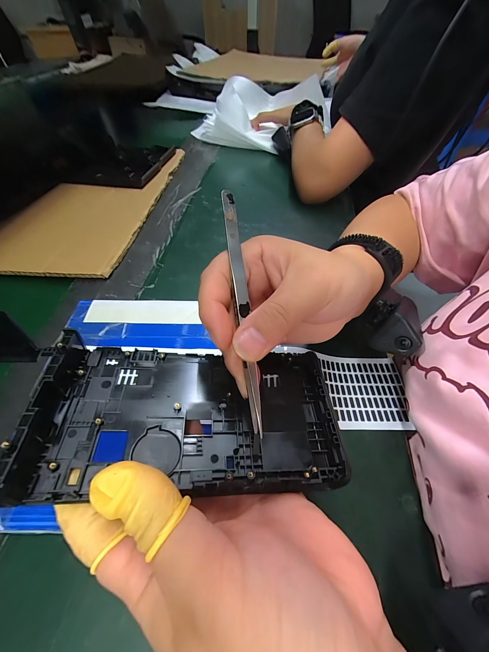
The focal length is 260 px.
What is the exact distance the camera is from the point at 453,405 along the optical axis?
0.156m

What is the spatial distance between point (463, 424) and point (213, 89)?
0.944 metres

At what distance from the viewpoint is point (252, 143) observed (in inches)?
21.15

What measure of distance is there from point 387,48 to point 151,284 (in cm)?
40.7

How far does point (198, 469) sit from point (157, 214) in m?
0.374

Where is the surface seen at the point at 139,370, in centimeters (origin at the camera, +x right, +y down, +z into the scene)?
(-6.1, 2.6, 14.8)

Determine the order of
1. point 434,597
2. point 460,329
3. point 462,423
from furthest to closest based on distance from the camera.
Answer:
point 460,329
point 462,423
point 434,597

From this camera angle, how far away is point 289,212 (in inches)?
16.05

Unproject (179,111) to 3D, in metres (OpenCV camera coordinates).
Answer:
(-0.165, -0.544, 0.654)

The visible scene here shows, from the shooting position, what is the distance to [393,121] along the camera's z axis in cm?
32.2

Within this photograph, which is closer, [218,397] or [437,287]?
[218,397]

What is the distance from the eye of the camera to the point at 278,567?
0.078 m

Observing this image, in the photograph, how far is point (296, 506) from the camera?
114 millimetres

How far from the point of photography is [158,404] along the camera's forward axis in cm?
13.7

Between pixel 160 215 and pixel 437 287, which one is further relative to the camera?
pixel 160 215

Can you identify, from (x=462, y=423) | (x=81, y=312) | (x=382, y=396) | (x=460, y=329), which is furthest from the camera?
(x=81, y=312)

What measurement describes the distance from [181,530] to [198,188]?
1.531 feet

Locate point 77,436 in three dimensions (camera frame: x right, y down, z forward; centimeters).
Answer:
(-7.8, 5.2, 12.0)

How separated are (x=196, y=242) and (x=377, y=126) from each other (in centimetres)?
27.7

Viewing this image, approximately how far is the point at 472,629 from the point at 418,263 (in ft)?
0.886

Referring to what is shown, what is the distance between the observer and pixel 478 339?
157 mm

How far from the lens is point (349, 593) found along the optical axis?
8.8 centimetres

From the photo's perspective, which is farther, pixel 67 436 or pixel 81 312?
pixel 81 312
